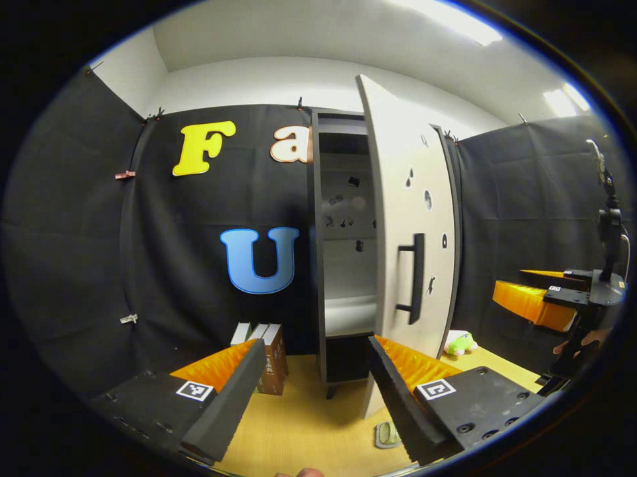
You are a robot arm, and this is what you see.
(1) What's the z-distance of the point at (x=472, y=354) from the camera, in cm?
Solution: 59.0
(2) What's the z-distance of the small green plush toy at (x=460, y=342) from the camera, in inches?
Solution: 24.5
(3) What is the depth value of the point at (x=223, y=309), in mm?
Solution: 797
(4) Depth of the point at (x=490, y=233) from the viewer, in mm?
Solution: 996
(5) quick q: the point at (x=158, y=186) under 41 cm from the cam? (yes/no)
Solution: no
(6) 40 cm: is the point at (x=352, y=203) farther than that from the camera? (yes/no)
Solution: yes
